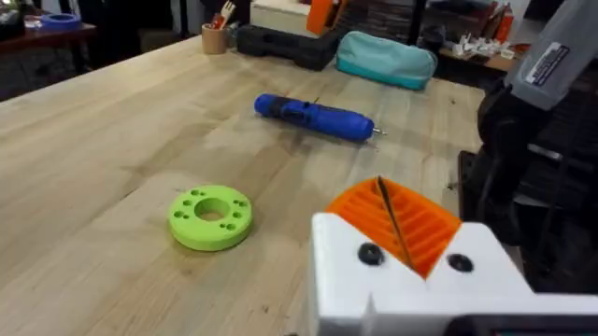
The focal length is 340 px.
Prompt: Can u tell how long the blue screwdriver at (317, 116) is
Roughly is fine.
Response: Approximately 8 inches.

Prompt: Range to the teal pouch at (385, 58)? Roughly is fine.
Response: Approximately 32 inches.

Prompt: Compute the depth of the blue screwdriver at (317, 116) in camera coordinates. Roughly is fine.
Response: Approximately 22 inches.

Prompt: Would a 0.9 inches slot accommodate the blue screwdriver at (317, 116) widthwise?
Response: Nope.

